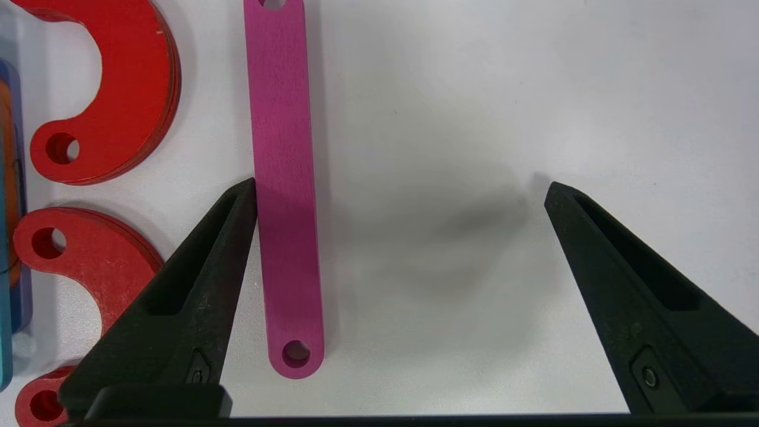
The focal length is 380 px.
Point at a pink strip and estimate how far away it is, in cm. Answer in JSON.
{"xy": [284, 189], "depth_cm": 11.3}
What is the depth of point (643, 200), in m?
0.134
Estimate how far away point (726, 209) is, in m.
0.136
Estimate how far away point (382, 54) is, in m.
0.127
